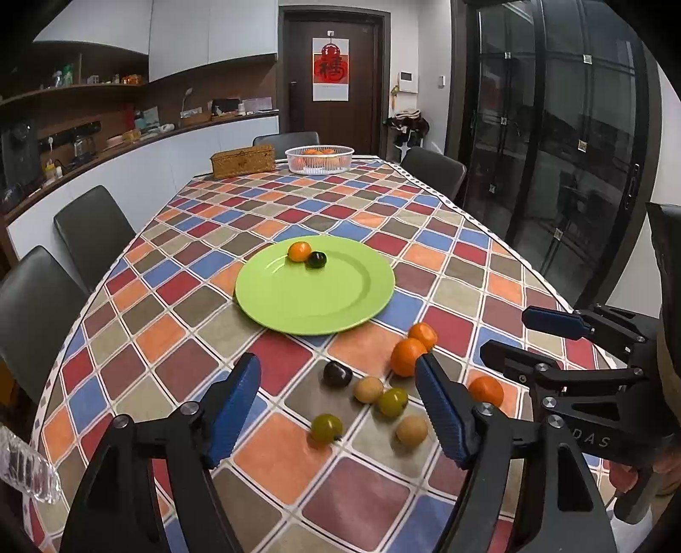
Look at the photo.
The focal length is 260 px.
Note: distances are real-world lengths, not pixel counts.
Distance, point (x=391, y=130) to point (x=318, y=80)?
roughly 0.82m

Say which is nearer to the lens: point (x=447, y=203) or point (x=472, y=210).
point (x=447, y=203)

camera distance: point (x=430, y=84) less than point (x=296, y=245)? True or false?
false

what is distance of point (x=318, y=80) to the camera
roughly 1.79m

Point (x=354, y=337) — depth?
roughly 0.30m

What depth would a depth sensor at the camera report for point (x=391, y=130)?
roughly 2.01m

Tell me how far it is between point (x=354, y=337) and point (x=430, y=84).
roughly 2.33m

